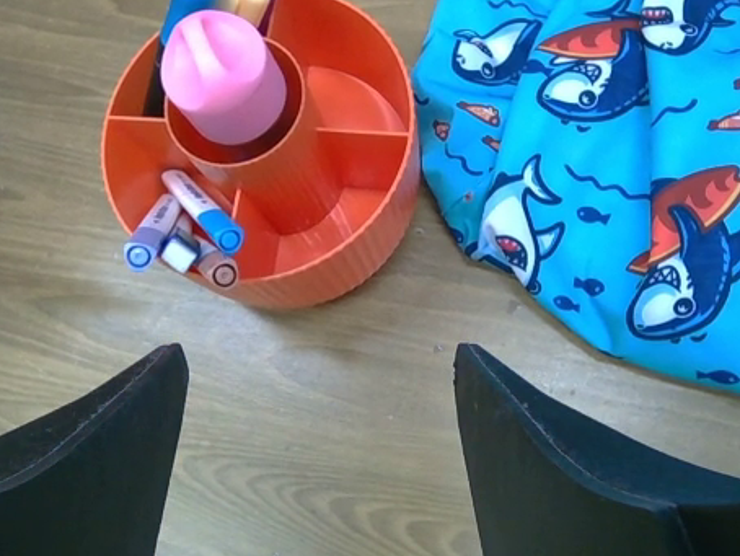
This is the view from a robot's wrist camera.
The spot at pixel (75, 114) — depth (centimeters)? Somewhere near 41.7cm.
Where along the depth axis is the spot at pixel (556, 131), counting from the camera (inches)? 13.1in.
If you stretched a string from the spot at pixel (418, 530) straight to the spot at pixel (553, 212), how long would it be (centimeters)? Straight line: 17.8cm.
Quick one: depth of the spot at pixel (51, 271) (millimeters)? Its depth is about 393mm.
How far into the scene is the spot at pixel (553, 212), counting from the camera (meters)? The spot at pixel (553, 212) sits about 0.334m away.
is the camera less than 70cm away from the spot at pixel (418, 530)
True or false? True
